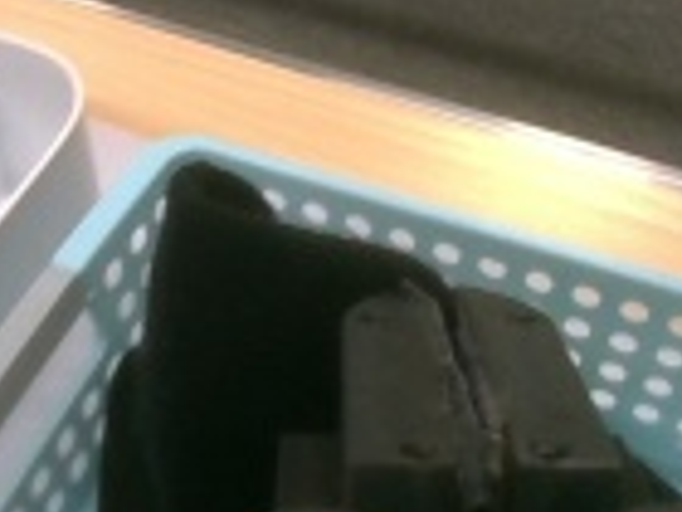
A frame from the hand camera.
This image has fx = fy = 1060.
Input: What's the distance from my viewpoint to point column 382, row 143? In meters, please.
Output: 0.485
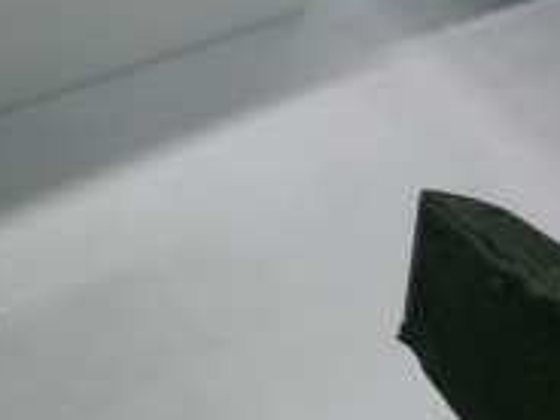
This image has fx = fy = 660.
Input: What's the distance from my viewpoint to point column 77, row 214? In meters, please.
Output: 0.200
